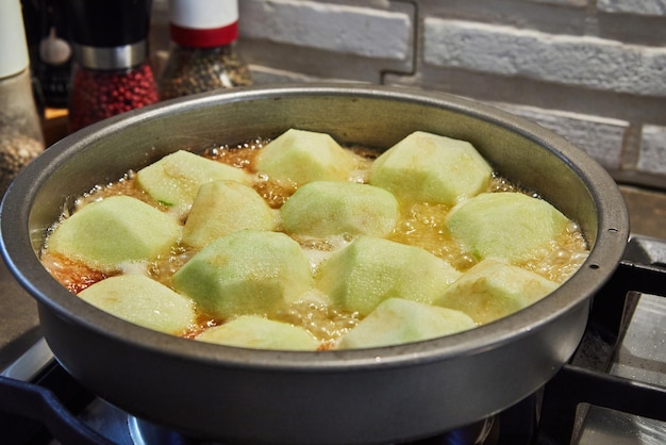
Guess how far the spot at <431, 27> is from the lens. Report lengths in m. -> 0.816 m.
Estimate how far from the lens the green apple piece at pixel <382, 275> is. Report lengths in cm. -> 55.6 cm.
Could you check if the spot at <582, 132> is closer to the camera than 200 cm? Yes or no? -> Yes.
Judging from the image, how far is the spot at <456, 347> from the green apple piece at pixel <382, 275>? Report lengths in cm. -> 8.0 cm.
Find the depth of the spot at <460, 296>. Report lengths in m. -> 0.547 m.
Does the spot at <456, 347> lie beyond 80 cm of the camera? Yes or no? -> No.
